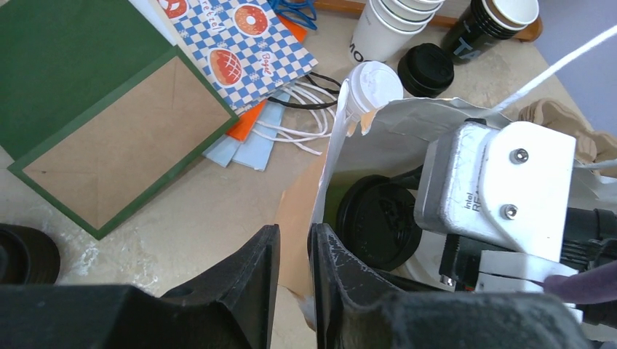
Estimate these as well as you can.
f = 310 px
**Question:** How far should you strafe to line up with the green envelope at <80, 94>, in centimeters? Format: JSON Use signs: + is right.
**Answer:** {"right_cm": -25.5}

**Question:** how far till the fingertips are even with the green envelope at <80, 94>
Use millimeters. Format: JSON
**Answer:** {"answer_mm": 223}

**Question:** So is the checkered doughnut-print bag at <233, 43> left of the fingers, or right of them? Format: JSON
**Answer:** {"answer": "left"}

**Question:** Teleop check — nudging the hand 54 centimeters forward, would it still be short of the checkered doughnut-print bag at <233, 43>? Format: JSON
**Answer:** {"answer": false}

